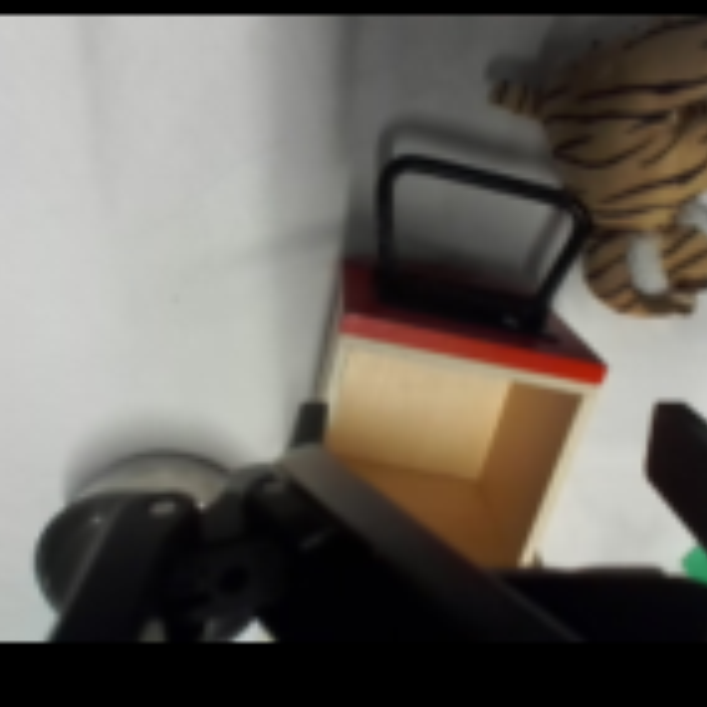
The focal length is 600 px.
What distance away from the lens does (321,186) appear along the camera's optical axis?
30.9 centimetres

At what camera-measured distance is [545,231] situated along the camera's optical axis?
0.317m

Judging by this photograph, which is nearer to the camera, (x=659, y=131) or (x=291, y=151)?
(x=659, y=131)

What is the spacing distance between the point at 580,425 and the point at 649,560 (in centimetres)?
22.2

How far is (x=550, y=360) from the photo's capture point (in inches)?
10.07

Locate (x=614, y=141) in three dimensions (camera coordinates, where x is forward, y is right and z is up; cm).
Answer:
(24.7, 11.0, 8.9)

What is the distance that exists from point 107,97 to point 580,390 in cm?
26.1

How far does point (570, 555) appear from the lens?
422mm

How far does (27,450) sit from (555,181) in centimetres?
35.1

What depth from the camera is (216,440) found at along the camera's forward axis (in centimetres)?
38.0

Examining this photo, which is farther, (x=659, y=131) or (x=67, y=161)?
(x=67, y=161)

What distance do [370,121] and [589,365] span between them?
157 millimetres

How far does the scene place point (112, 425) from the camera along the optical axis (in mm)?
376

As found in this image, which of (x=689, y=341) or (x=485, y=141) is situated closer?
(x=485, y=141)

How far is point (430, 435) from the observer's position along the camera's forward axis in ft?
1.138

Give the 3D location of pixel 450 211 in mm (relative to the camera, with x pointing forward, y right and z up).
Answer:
(314, 51, 75)

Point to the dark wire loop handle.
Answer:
(470, 236)

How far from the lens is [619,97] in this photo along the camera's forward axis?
0.239 m
